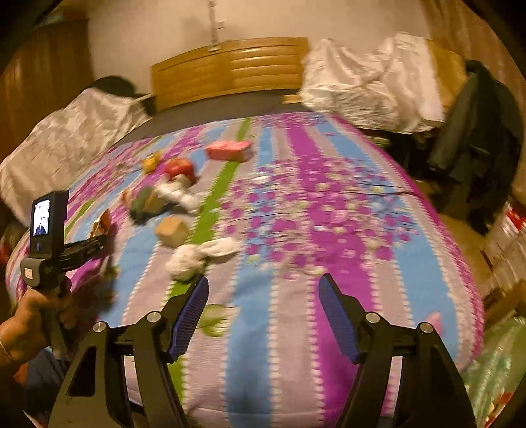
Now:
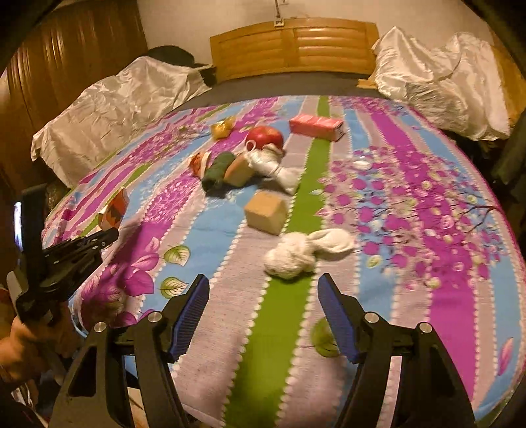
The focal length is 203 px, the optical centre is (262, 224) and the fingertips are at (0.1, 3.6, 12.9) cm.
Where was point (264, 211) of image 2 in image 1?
[166, 232]
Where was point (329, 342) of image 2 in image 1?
[211, 325]
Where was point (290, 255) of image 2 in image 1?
[178, 261]
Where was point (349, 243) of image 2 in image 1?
[233, 247]
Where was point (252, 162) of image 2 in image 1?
[161, 193]
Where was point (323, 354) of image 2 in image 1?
[209, 334]
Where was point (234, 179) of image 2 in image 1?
[152, 208]
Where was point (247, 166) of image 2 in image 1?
[159, 197]
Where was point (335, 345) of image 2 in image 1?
[216, 326]
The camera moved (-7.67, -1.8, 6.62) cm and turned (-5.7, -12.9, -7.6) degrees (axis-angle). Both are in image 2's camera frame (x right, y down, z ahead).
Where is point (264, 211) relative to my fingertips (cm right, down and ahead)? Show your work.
Match in image 1: (166, 232)
Lens distortion: too large to triangulate
Estimated depth ≈ 23.8 cm
Right of the camera = (x - centre x) * depth / focal length = (264 - 262) * 23.8 / 203 = 0.2 cm
Down from the camera = (y - centre y) * depth / focal length = (211 - 224) * 23.8 / 203 = -1.5 cm
From the fingertips = (right, down, depth) - fingertips = (0.2, -1.5, 23.8) - (0.1, 3.6, 12.9) = (0.1, -5.1, 10.9) cm
Between the fingers? no
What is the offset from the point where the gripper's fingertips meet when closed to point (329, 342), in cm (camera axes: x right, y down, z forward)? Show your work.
Match in image 1: (211, 325)
Lens distortion: too large to triangulate
Estimated depth ≈ 14.2 cm
Right of the camera ≈ 5.6 cm
Down from the camera ≈ 9.8 cm
From the fingertips = (right, down, depth) - fingertips = (5.6, 9.8, 14.2) - (0.1, 3.6, 12.9) = (5.5, 6.2, 1.3) cm
Between the fingers? no
